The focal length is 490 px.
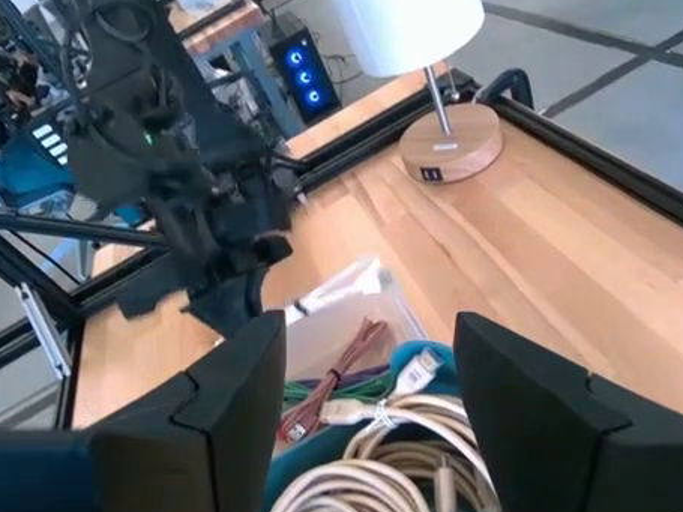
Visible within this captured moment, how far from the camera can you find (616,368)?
0.410m

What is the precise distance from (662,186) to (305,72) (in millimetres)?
2355

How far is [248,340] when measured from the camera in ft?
0.287

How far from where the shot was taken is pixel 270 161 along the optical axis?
0.732 m

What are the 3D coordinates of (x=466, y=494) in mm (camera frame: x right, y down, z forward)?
(84, 161, 332)

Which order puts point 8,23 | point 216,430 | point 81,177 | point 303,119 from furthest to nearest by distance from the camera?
1. point 303,119
2. point 8,23
3. point 81,177
4. point 216,430

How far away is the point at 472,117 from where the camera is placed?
67.6 centimetres

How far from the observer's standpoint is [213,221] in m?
0.409

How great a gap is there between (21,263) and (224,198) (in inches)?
18.31

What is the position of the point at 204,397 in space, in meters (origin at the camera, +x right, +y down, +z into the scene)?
(-0.019, 0.019, 0.066)

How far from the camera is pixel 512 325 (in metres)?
0.476

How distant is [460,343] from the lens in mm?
105

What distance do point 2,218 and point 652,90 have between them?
2163 millimetres

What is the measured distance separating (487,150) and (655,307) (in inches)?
11.25

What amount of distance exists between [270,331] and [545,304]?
439 mm

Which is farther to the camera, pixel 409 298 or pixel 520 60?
pixel 520 60

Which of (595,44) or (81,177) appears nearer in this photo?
(81,177)

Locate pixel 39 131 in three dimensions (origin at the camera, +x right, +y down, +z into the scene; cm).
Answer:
(-118.3, -48.8, 186.2)

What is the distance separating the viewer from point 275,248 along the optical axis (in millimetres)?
470

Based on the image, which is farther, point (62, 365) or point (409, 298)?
point (62, 365)

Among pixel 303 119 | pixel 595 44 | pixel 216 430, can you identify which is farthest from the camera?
pixel 303 119

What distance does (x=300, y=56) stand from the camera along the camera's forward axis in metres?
2.551

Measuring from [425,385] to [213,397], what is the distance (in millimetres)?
306
